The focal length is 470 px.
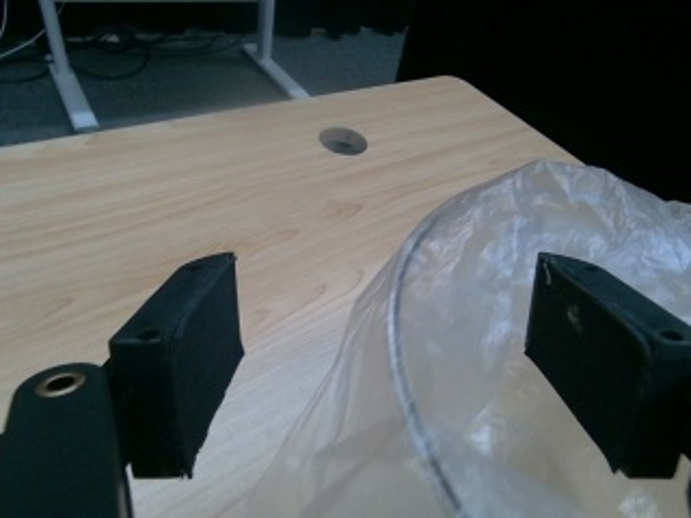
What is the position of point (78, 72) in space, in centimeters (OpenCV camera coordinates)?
(-95.0, -66.6, 164.7)

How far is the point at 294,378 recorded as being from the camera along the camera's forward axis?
11.14 inches

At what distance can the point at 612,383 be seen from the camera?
7.6 centimetres

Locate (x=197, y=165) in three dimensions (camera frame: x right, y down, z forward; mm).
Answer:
(-128, -81, 404)

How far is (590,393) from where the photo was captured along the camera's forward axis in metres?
0.08

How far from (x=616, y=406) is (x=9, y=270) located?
0.34 m

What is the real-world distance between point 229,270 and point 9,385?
0.23 metres

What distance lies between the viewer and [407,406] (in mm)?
110

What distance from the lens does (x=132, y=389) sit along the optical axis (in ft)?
0.23

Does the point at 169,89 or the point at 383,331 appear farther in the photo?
the point at 169,89

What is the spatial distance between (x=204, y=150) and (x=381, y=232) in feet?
0.58

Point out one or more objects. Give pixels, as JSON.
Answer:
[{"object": "clear bowl", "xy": [409, 324]}]

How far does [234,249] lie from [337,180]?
0.13 metres

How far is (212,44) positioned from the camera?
2.00 meters

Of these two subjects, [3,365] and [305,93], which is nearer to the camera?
[3,365]

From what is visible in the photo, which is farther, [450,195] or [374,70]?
[374,70]

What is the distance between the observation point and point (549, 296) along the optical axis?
0.313 feet

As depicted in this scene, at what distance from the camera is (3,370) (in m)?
0.25
